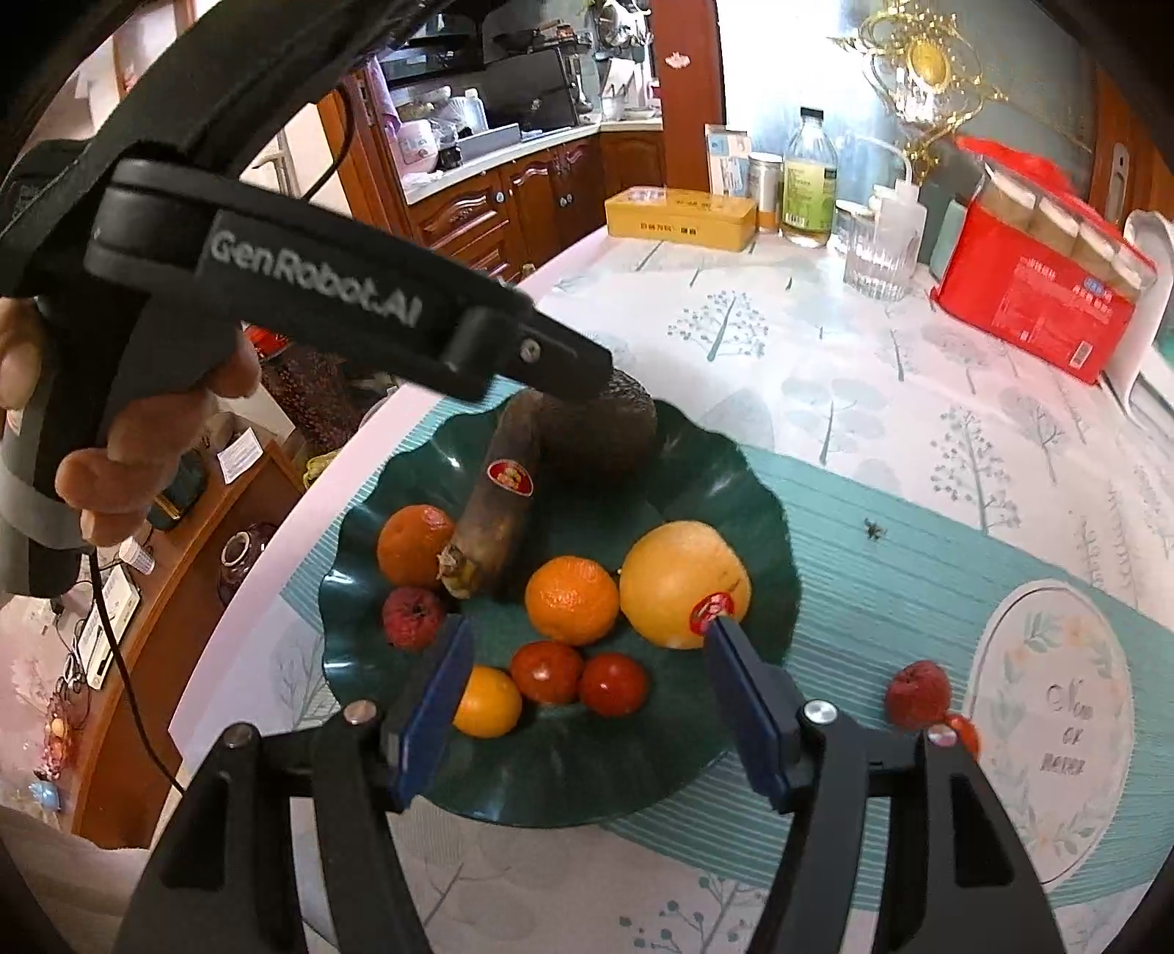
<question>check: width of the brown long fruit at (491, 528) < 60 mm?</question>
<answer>yes</answer>
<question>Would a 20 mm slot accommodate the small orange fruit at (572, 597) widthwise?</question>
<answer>no</answer>
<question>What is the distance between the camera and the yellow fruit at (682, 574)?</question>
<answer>166 mm</answer>
